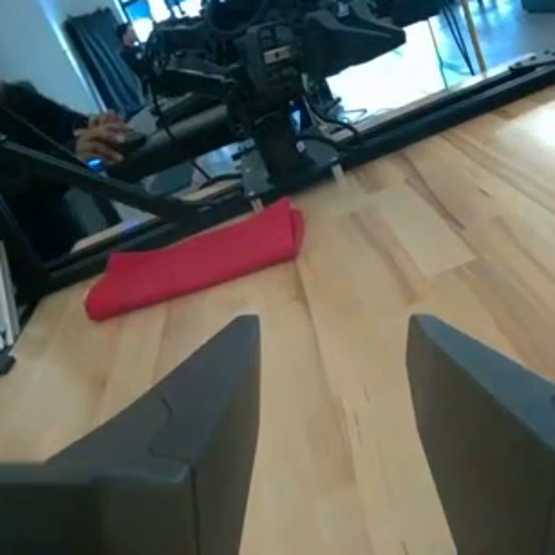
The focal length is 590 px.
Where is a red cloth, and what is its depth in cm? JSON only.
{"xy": [152, 275], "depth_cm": 63.7}
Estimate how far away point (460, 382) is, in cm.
8.1
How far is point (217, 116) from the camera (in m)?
1.083
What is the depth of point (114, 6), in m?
5.151
